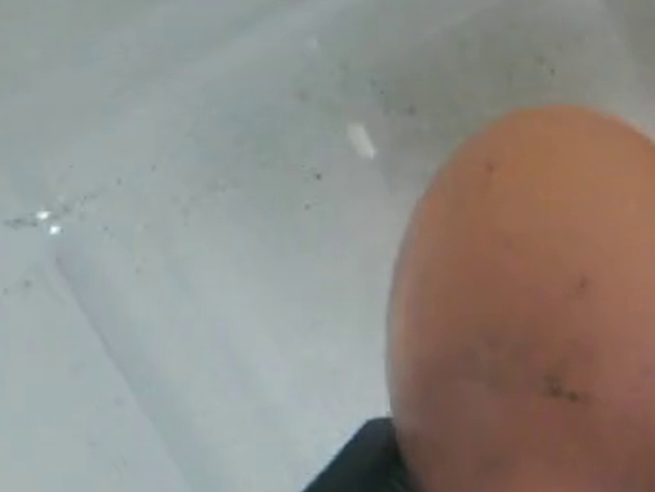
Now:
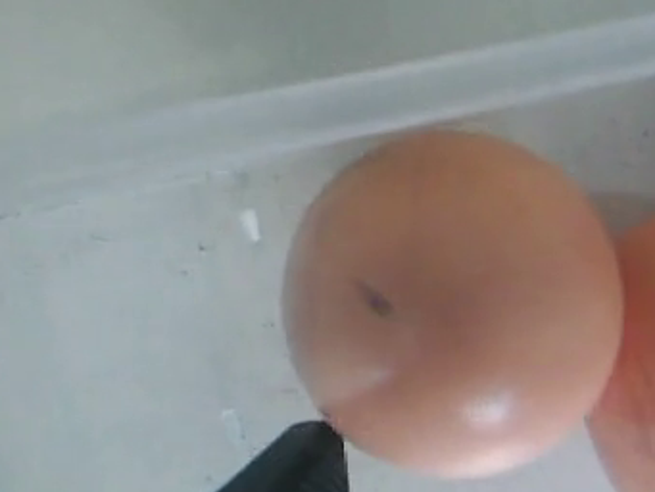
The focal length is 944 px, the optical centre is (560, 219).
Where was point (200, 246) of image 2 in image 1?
[317, 172]
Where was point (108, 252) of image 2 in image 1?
[228, 199]
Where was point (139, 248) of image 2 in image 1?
[256, 188]
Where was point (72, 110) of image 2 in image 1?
[150, 57]
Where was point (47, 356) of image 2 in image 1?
[199, 317]
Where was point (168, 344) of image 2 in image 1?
[312, 282]
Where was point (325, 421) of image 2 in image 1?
on the gripper
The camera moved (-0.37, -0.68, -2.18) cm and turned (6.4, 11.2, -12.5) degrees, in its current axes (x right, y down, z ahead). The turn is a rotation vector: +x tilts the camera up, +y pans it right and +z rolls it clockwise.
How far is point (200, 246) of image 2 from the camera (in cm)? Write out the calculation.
Match in image 1: (317, 172)
Lens distortion: small
With the camera's turn undone = (317, 172) rotated by (-6.4, -11.2, 12.5) degrees = (115, 201)
Shift in x = 115 - 200 = -85 px
Pixels from centre = 115 - 560 = -445 px
Depth = (focal length * move right - pixels from centre * move ahead) / shift = (944 * (-0.37) - (-445) * (-2.18)) / (-85) = (-349.28 - 970.1) / (-85) = -1319.38 / (-85) = 15.5 cm
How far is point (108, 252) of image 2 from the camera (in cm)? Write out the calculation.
Match in image 1: (228, 199)
Lens distortion: small
With the camera's turn undone = (228, 199) rotated by (-6.4, -11.2, 12.5) degrees = (6, 208)
Shift in x = 6 - 108 = -102 px
Pixels from centre = 6 - 560 = -554 px
Depth = (focal length * move right - pixels from centre * move ahead) / shift = (944 * (-0.37) - (-554) * (-2.18)) / (-102) = (-349.28 - 1207.72) / (-102) = -1557 / (-102) = 15.3 cm
